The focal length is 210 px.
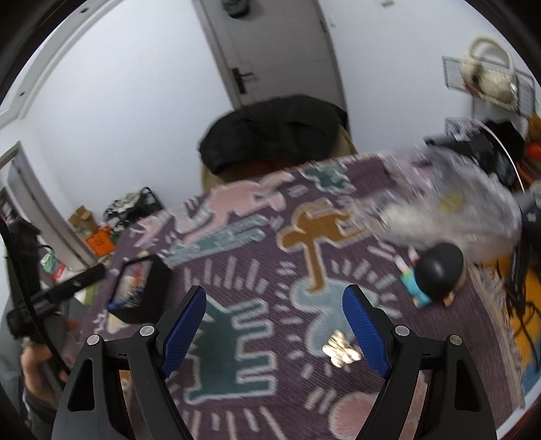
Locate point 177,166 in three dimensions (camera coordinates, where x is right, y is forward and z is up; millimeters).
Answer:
(-830, 1697, 489)

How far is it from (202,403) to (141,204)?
1919 mm

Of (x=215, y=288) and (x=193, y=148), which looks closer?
(x=215, y=288)

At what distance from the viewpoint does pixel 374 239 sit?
294mm

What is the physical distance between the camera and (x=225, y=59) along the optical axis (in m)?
1.183

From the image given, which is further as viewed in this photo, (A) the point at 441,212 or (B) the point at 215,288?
(B) the point at 215,288

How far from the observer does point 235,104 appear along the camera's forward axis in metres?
1.429

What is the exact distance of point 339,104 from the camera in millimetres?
1480

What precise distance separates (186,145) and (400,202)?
1.709 meters

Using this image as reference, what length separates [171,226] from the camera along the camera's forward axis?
1.647 ft

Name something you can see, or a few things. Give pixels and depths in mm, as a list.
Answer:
- metal trinket (340, 349): 193 mm

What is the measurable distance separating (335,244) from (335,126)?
0.432 metres

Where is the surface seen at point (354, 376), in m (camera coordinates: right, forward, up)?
(0.090, 0.162, -0.164)

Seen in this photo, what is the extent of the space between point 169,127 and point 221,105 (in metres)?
0.467

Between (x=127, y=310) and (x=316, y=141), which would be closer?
(x=127, y=310)

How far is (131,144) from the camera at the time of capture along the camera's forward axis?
58.33 inches

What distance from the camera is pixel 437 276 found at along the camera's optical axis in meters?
0.151

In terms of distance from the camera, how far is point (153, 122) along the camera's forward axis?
4.617 feet
